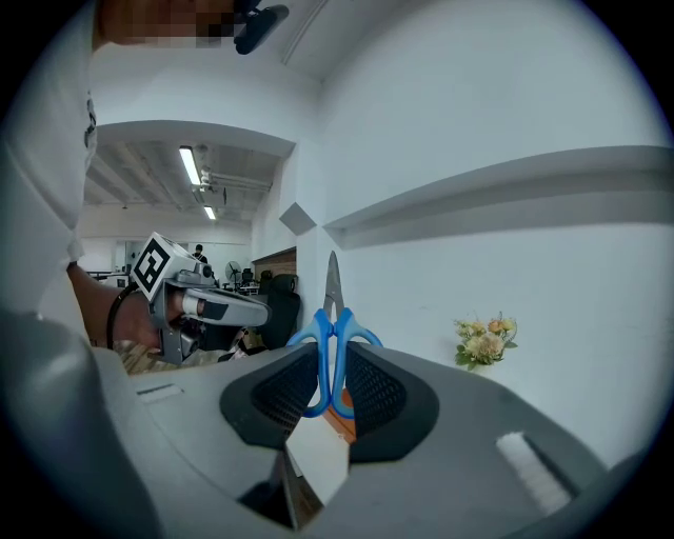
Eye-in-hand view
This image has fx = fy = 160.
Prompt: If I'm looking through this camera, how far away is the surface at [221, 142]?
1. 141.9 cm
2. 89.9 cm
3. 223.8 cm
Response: 2

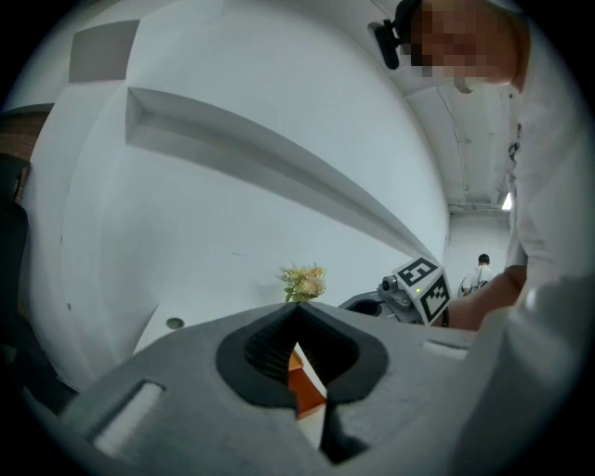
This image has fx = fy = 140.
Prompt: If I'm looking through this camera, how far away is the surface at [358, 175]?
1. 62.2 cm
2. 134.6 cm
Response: 1

